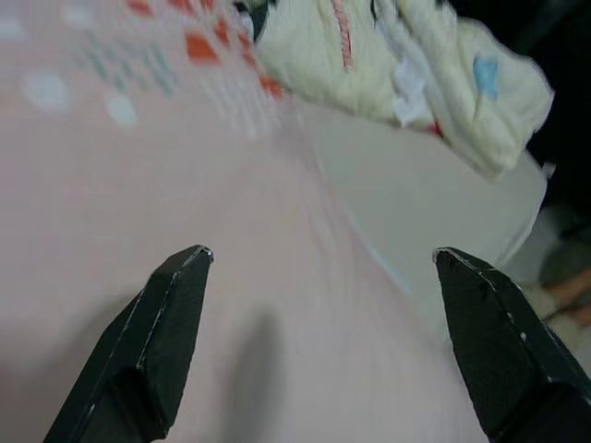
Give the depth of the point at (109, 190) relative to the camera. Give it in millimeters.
Roughly 185 mm.

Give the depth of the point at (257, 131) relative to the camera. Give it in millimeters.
Roughly 266 mm.

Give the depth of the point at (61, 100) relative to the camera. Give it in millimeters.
Roughly 202 mm.

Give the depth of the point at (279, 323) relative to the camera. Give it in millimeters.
Roughly 192 mm.

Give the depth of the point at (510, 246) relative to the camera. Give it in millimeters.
Roughly 735 mm.

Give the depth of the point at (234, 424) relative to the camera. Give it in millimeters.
Roughly 158 mm.

